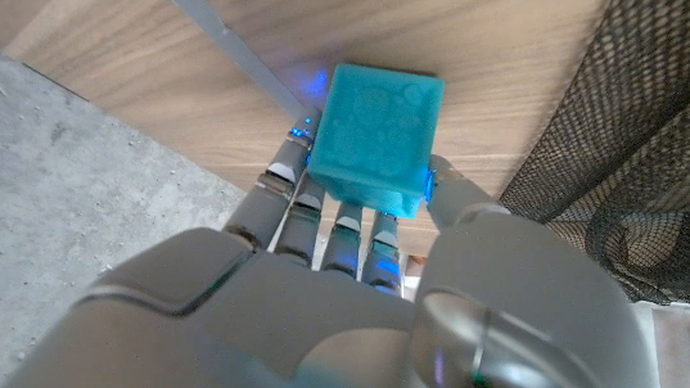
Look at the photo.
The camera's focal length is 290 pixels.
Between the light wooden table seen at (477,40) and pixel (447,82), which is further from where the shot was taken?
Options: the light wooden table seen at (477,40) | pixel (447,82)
pixel (447,82)
